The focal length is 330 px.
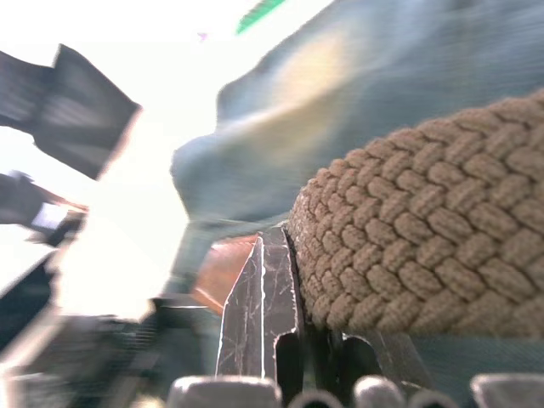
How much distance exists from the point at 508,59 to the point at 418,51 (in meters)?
0.050

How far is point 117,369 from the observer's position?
15.5 centimetres

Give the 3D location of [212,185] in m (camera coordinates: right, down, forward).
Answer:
(-0.050, -0.016, 0.278)

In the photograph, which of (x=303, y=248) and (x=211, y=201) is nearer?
(x=303, y=248)

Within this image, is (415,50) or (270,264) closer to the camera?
(270,264)

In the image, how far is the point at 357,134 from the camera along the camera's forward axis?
0.599 feet

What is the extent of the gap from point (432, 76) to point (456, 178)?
130mm

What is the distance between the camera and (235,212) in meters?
0.241

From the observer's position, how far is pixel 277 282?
65 millimetres

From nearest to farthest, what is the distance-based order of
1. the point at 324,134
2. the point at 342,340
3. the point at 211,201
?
the point at 342,340, the point at 324,134, the point at 211,201

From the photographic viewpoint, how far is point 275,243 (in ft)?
0.251

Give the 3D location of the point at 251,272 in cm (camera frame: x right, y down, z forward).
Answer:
(-0.5, 1.4, 7.0)

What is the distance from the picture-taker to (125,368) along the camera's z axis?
6.21 inches

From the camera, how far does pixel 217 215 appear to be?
0.257m

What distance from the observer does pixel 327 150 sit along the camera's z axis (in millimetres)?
196

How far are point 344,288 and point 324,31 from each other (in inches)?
10.81

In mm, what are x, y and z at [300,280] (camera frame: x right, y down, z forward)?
(6, 15, 68)

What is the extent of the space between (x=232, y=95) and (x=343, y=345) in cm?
33.6

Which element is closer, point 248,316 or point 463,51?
point 248,316

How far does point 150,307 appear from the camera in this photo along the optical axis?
0.594ft

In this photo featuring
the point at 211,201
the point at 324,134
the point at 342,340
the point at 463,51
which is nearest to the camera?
the point at 342,340
